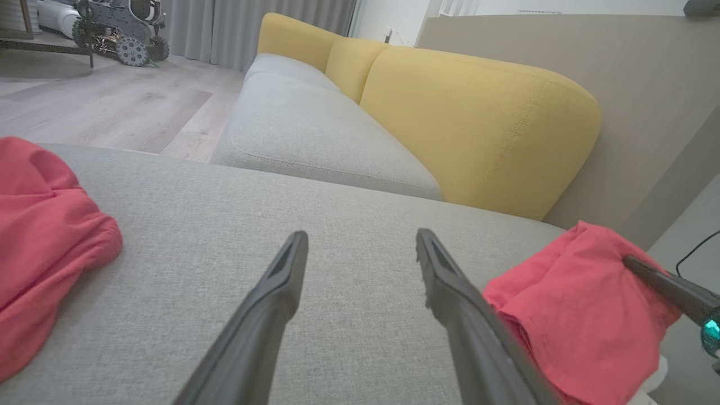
Tell me how far into the scene point (194, 34) sits, measured from the camera.
Answer:
2.793 metres.
Depth-wise, which is further back, point (176, 333) or point (295, 28)?
Answer:
Point (295, 28).
Can you estimate how far point (616, 199) is from point (194, 34)?
Answer:
3.688 metres.
From point (176, 333), how far is point (60, 104)?
Answer:
1.669 metres.
What's the 3D distance point (235, 325) to point (295, 28)?
Answer:
2.848 metres.
Estimate the distance between the camera and point (235, 325).
Answer:
0.068 metres.
Work out how far point (60, 104) is from the camera's viewpoint.
Answer:
1.150 metres.
How far off is point (273, 151) from whoever took this picture?
Answer:
0.567 metres.
